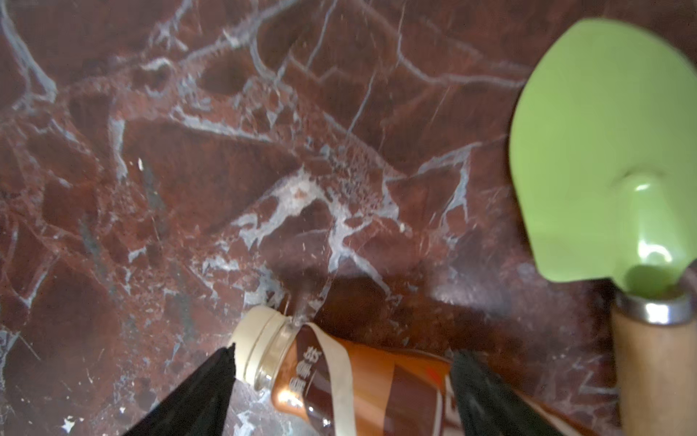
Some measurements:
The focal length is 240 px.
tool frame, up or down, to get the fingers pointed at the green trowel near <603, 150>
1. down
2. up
2
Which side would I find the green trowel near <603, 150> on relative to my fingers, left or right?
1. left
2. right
2
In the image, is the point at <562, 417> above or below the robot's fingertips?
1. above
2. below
2
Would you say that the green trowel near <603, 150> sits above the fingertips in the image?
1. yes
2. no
1
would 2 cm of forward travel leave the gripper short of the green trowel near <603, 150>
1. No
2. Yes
2
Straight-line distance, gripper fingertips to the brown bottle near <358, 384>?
0.015 m.
